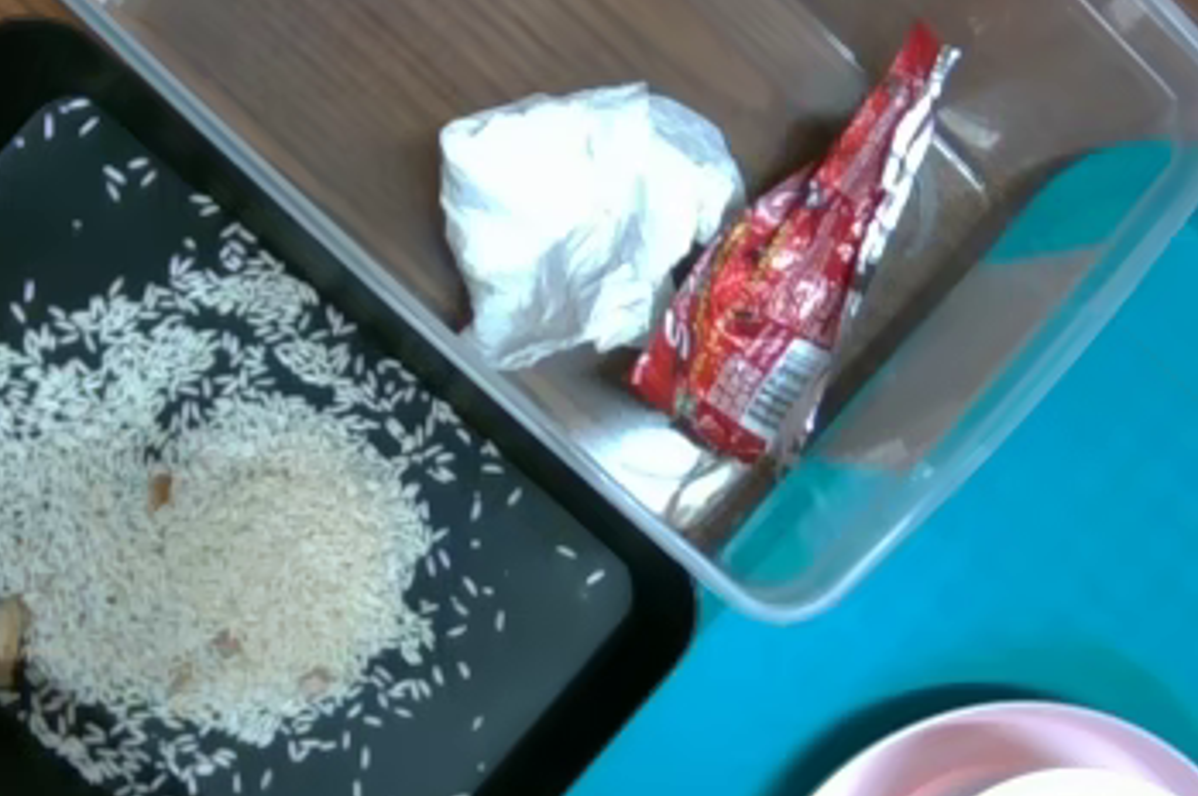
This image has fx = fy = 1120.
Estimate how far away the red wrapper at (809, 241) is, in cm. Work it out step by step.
True span ~ 13.4 cm
Opposite edges: (701, 439), (927, 27)
Apparent span = sqrt((927 - 701)**2 + (439 - 27)**2) = 470 px
Distance = focal length * true span / apparent span = 1120 * 13.4 / 470 = 31.9 cm
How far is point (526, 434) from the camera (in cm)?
35.7
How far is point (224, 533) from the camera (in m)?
0.356
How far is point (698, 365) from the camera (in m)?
0.334
